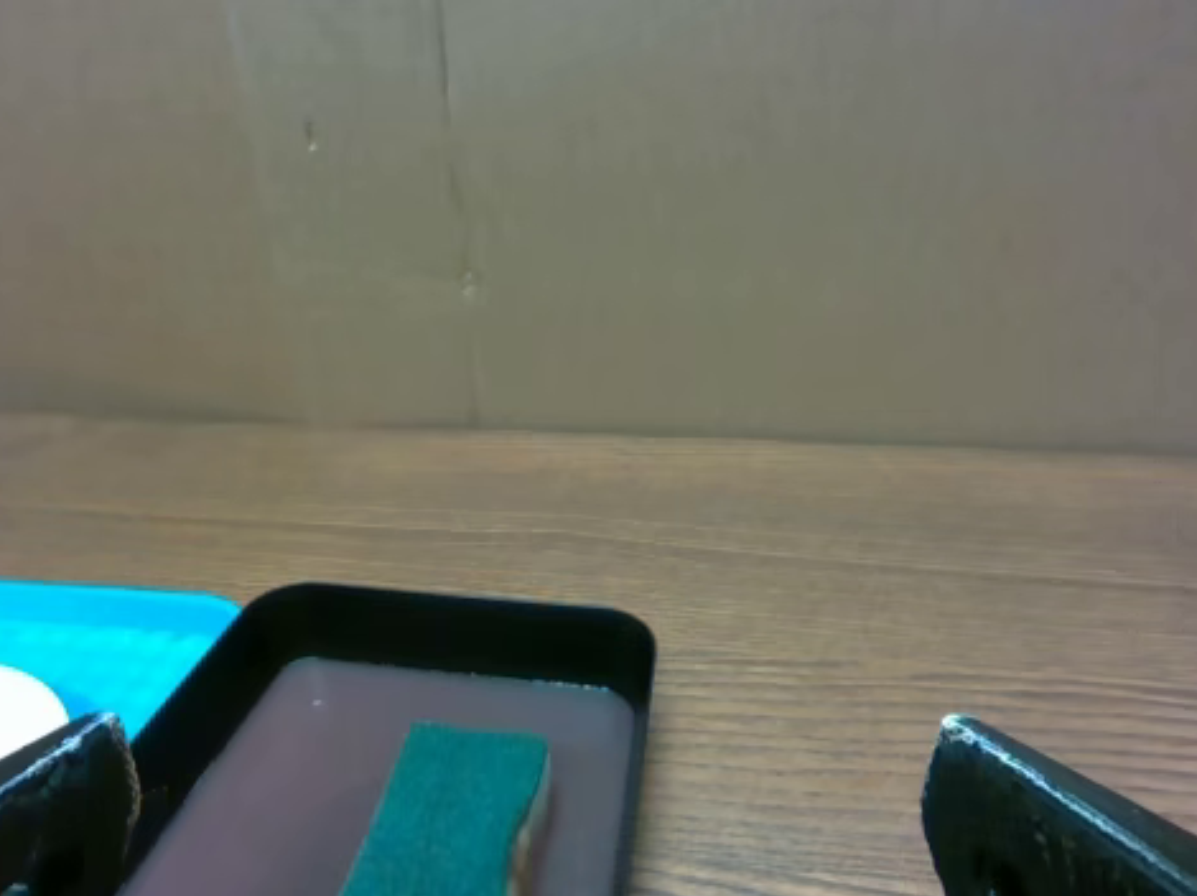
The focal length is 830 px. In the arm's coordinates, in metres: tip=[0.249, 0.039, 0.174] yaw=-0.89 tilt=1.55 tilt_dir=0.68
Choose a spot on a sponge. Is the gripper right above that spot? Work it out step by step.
Sponge: at (439, 866)
Where the gripper would land: below the picture
Error right in the picture ≈ -0.035 m
Error up in the picture ≈ 0.105 m
Picture right, in the arm's axes = (cos(yaw), sin(yaw)) = (cos(-0.89), sin(-0.89)) = (0.629, -0.777)
Picture up, in the arm's axes = (-sin(yaw), cos(yaw)) = (0.777, 0.629)
Move = error right × picture right + error up × picture up = -0.035 × (0.629, -0.777) + 0.105 × (0.777, 0.629) = (0.060, 0.093) m
New position = tip + move = (0.249, 0.039) + (0.060, 0.093) = (0.309, 0.132) m
Distance to move = √(0.060² + 0.093²) = 0.111 m
Lined up (within 0.02 m)? 0.111 ≥ 0.02, so no
